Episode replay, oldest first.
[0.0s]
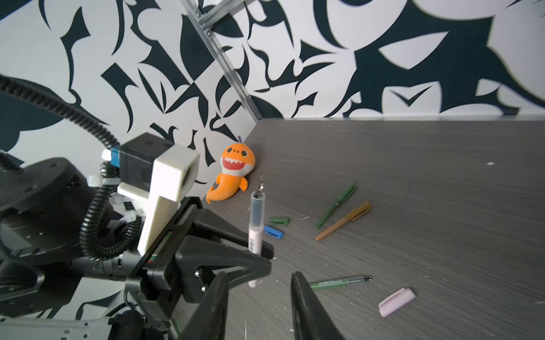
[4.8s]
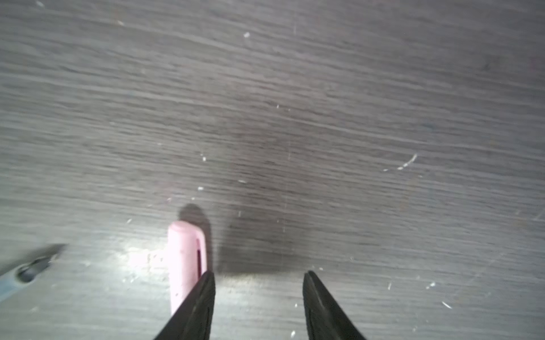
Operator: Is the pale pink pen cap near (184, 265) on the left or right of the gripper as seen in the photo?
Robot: left
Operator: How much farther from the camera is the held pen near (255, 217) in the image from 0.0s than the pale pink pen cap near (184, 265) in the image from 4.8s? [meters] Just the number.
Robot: 0.048
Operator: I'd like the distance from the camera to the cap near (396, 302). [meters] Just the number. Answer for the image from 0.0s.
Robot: 0.299
